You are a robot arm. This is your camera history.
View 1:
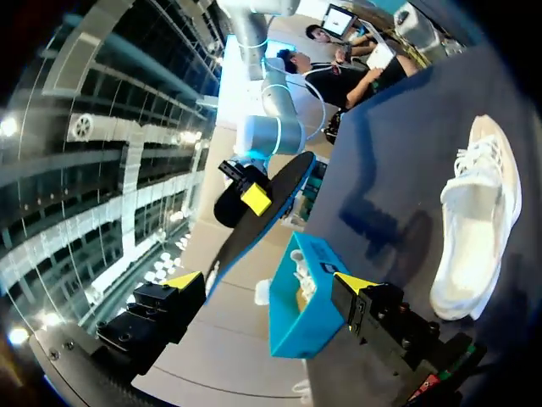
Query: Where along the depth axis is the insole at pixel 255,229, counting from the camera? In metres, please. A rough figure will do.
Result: I'd estimate 0.18 meters.
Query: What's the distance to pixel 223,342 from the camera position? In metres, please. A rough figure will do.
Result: 1.40 meters, roughly.
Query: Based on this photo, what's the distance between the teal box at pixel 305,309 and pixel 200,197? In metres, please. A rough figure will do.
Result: About 2.53 meters apart.
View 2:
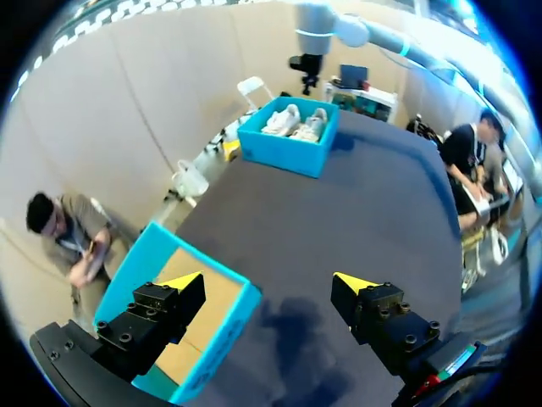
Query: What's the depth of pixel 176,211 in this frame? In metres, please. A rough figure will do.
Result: It's roughly 1.59 meters from the lens.
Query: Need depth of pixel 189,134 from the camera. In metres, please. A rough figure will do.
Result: 1.68 meters, roughly.
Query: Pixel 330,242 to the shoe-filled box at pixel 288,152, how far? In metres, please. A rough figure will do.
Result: It's about 0.31 meters.
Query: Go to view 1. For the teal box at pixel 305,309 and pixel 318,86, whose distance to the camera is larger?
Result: I'd go with pixel 318,86.
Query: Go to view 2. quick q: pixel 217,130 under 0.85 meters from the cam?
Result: Nope
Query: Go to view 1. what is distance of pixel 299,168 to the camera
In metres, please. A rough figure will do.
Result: The camera is 0.19 meters from pixel 299,168.
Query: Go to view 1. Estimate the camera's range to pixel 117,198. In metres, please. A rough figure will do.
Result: Roughly 3.96 meters.
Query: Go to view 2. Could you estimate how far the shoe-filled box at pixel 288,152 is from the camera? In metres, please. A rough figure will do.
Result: Roughly 0.56 meters.
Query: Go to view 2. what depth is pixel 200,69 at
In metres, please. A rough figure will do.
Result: It's about 1.42 meters away.
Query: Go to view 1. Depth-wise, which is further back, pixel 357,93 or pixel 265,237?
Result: I think pixel 265,237.
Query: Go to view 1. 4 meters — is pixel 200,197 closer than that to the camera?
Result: Yep
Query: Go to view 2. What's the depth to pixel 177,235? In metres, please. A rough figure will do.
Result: I'd estimate 0.51 meters.
